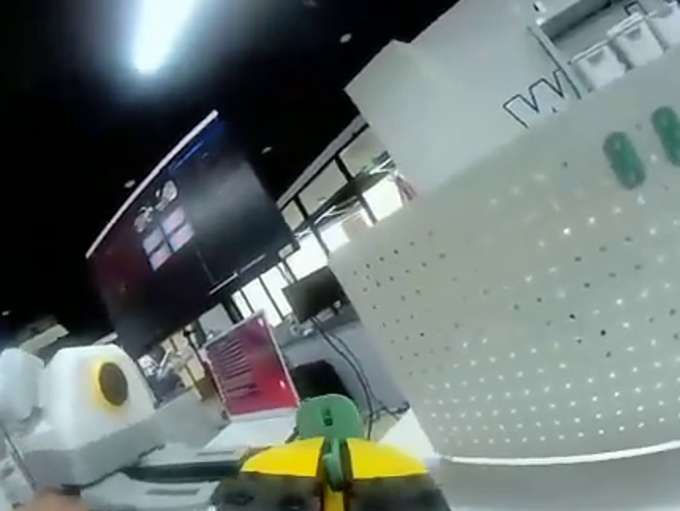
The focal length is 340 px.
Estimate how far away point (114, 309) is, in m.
0.787
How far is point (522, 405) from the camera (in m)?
0.322
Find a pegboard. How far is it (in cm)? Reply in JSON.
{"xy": [557, 312], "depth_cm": 25.9}
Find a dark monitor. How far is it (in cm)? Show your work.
Pixel: (318, 290)
Opposite edges: (307, 276), (322, 311)
Apparent size = √((322 − 307)² + (311 − 276)²) = 38 px
Physical size ≈ 33.8 cm
Distance = focal length × physical size ÷ apparent size = 340 × 33.8 ÷ 38 = 302.4 cm
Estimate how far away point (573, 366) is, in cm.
26.2
